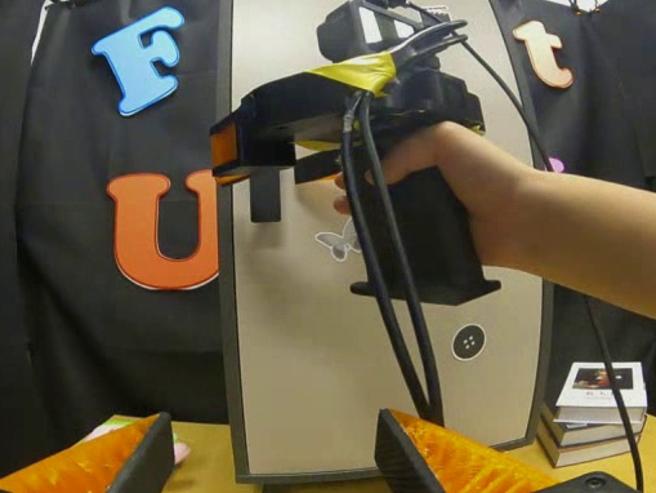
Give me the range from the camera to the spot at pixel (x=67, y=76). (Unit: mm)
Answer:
About 804 millimeters.
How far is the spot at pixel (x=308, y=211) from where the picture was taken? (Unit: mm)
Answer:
About 417 millimeters.
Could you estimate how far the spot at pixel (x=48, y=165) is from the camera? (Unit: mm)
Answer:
About 776 millimeters.
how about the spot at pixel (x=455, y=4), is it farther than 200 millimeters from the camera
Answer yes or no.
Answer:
Yes.
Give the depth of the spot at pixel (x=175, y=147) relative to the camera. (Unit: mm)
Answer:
About 854 millimeters.
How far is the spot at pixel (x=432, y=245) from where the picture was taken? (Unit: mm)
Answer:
About 226 millimeters.
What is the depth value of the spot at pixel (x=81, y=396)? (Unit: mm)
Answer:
About 798 millimeters.
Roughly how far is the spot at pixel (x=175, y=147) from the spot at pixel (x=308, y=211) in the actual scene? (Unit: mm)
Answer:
About 580 millimeters.
